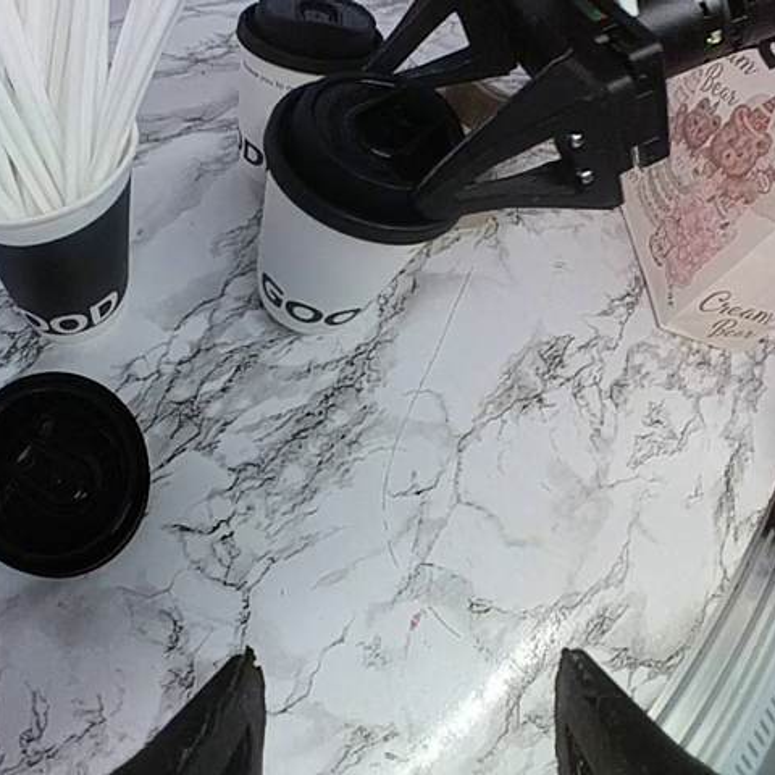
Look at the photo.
TCP to the black lid near (50,459) along tool axis - 11.8 cm
the black lid near (50,459) L-R distance from jaws - Left: 16.2 cm
